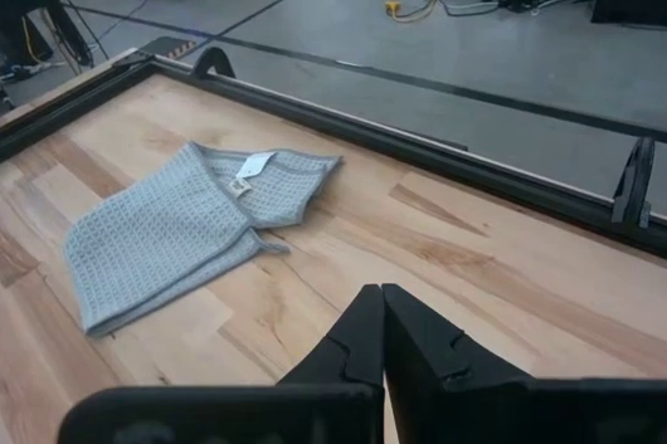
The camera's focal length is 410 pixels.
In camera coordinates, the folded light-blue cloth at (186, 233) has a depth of forty-one centimetres.
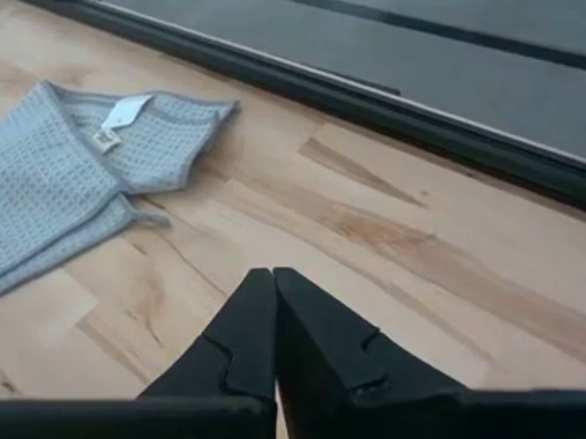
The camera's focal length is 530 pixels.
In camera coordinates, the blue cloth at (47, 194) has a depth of forty-one centimetres.
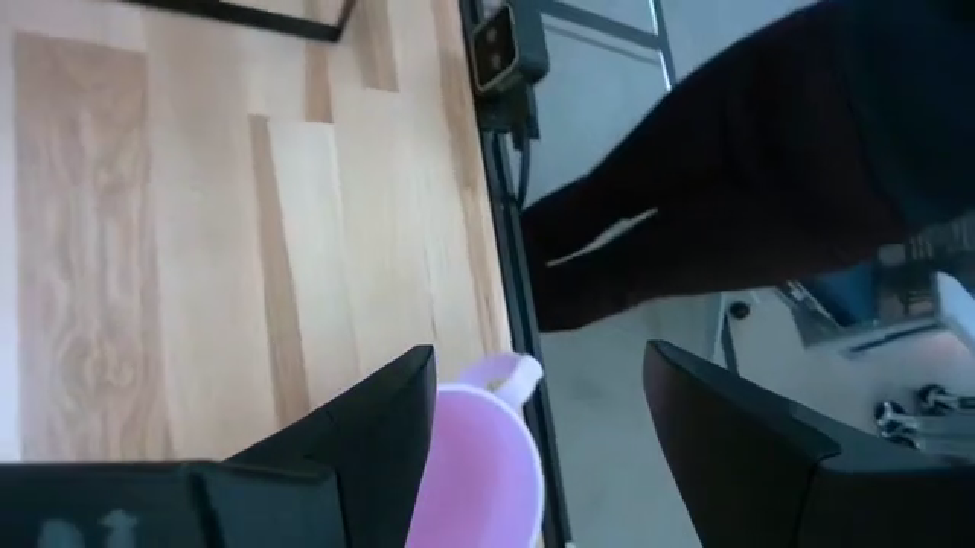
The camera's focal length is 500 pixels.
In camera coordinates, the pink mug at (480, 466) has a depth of twenty-three centimetres.
